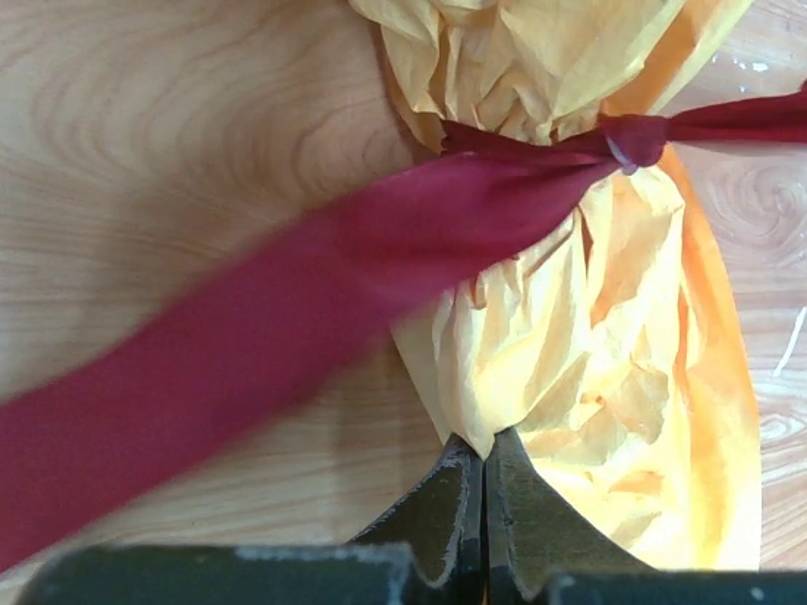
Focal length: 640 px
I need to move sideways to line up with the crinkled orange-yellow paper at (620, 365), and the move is 3.3 centimeters right.
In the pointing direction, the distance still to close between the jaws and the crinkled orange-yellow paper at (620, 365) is 1.5 centimeters.
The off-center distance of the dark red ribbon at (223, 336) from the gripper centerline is 5.2 centimeters left.
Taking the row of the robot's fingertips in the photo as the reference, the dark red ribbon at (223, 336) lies above it.
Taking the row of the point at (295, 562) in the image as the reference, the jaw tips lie above it.
